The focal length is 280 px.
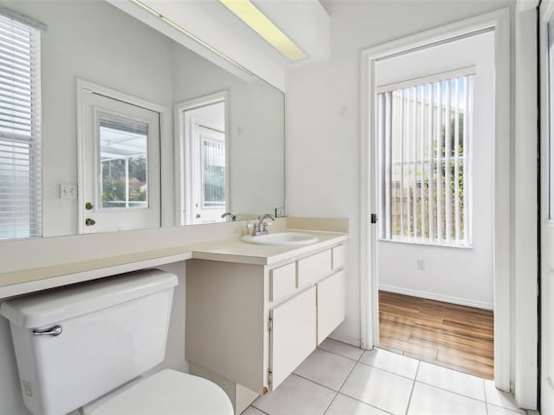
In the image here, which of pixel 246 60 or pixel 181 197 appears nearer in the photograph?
pixel 181 197

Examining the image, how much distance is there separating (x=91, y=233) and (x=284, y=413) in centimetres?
122

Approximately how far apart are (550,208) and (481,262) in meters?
1.53

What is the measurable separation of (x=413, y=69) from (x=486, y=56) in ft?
2.04

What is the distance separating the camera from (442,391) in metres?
1.51

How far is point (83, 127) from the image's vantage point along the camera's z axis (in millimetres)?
1127

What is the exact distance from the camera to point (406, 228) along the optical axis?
119 inches

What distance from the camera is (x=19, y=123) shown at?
0.98 metres

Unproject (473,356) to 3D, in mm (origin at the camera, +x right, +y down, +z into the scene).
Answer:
(1330, 1007, 1834)

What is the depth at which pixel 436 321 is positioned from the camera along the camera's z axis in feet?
7.68

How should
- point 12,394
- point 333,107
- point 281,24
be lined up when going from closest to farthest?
point 12,394
point 281,24
point 333,107

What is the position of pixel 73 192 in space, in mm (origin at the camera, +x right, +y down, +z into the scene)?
(-776, -57, 1099)

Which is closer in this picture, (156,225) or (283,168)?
(156,225)

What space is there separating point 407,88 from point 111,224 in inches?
121

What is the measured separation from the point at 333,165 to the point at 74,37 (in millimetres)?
1576

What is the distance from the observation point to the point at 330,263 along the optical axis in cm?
176

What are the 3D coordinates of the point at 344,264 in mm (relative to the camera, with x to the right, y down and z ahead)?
(495, 416, 2011)

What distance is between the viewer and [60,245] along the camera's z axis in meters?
1.05

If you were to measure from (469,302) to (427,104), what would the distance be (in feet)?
6.69

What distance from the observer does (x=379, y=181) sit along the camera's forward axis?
10.5 ft

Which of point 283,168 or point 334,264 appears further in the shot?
point 283,168

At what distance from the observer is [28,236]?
99cm

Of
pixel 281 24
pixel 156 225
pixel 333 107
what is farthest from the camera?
pixel 333 107
